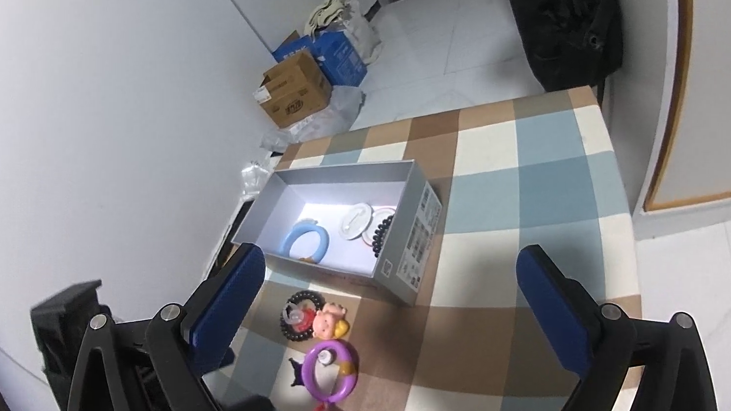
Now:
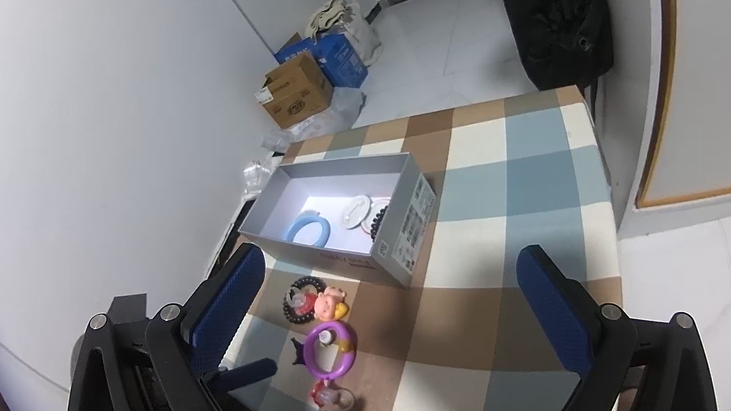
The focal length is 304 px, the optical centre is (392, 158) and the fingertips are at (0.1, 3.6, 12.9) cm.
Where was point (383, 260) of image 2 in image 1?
[387, 279]
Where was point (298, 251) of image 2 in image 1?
[294, 264]
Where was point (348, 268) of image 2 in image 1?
[349, 286]
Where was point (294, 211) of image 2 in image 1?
[290, 219]
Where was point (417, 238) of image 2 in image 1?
[423, 253]
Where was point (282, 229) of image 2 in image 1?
[278, 238]
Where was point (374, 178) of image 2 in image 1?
[375, 185]
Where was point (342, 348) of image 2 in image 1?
[343, 370]
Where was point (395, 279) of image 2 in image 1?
[399, 298]
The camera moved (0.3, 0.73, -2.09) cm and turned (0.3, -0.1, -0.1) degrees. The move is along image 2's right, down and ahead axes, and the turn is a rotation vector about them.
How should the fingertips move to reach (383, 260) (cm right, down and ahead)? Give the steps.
Match in image 1: (387, 279)
Lens distortion: too large to triangulate
Depth ~ 19.9 cm
Right of the camera ~ -0.6 cm
Down from the camera ~ 6.9 cm
From the fingertips = (right, down, depth) - fingertips = (-0.6, 6.9, 19.9) - (0.1, 3.6, 12.9) = (-0.7, 3.3, 7.0) cm
Would the fingertips close on that exact spot? no
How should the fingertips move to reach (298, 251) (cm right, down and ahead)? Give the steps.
Match in image 1: (294, 264)
Lens distortion: too large to triangulate
Depth ~ 23.9 cm
Right of the camera ~ -7.9 cm
Down from the camera ~ 7.8 cm
From the fingertips = (right, down, depth) - fingertips = (-7.9, 7.8, 23.9) - (0.1, 3.6, 12.9) = (-8.0, 4.2, 11.0) cm
Would the fingertips close on that exact spot? no
